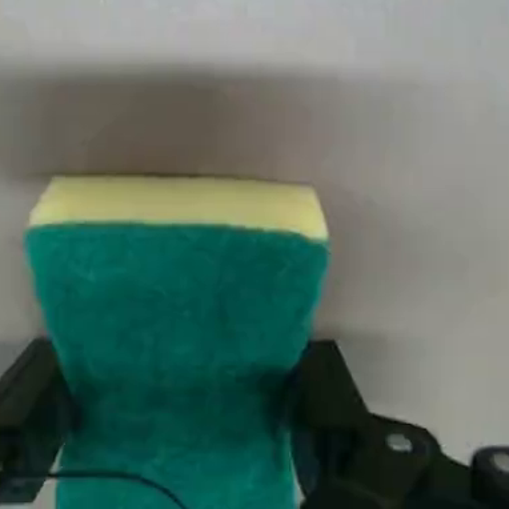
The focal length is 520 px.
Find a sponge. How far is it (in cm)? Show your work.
Location: (177, 285)
Edge pixels: (52, 340), (304, 345)
Apparent size = √((304 − 52)² + (345 − 340)²) = 252 px
True size ≈ 5.9 cm
Depth = focal length × true size / apparent size = 520 × 5.9 / 252 = 12.2 cm
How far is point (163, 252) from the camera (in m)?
0.112
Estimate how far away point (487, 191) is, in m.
0.147
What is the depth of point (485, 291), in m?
0.157
